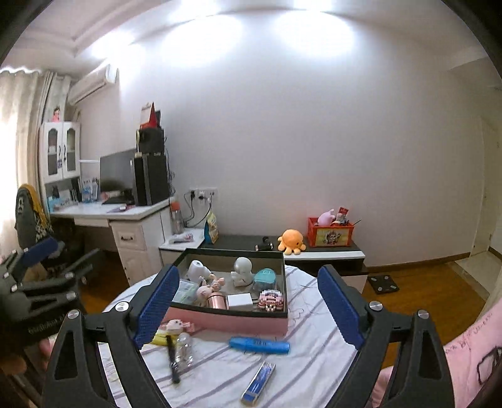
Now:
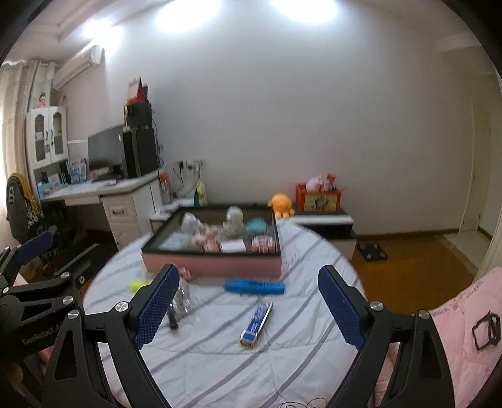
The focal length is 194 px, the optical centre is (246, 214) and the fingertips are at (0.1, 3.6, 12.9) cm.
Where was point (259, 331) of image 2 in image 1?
[260, 392]
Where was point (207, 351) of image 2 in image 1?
[208, 406]
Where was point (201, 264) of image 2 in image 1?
[206, 318]
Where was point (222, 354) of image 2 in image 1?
out of view
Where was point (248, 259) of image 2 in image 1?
[254, 317]
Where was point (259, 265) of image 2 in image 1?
[265, 324]
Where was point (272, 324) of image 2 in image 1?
[274, 384]
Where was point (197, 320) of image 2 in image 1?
[199, 376]
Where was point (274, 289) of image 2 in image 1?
[278, 349]
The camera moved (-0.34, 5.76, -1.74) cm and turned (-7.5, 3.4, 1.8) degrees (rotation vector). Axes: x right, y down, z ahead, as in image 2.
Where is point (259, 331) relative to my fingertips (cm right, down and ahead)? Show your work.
In image 1: (260, 392)
Lens distortion: too large to triangulate
Depth by eye ~ 23.1 cm
Right of the camera ~ 1.8 cm
Down from the camera ~ 16.0 cm
From the fingertips = (right, down, depth) - fingertips = (1.8, 16.0, 23.1) - (0.1, 3.6, 12.9) = (1.7, 12.4, 10.2) cm
Is that point where the fingertips would close? no
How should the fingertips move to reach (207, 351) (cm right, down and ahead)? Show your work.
In image 1: (208, 406)
Lens distortion: too large to triangulate
Depth by eye ~ 20.5 cm
Right of the camera ~ -5.1 cm
Down from the camera ~ 17.9 cm
From the fingertips = (right, down, depth) - fingertips = (-5.1, 17.9, 20.5) - (0.1, 3.6, 12.9) = (-5.2, 14.3, 7.6) cm
Is that point where the fingertips would close? no
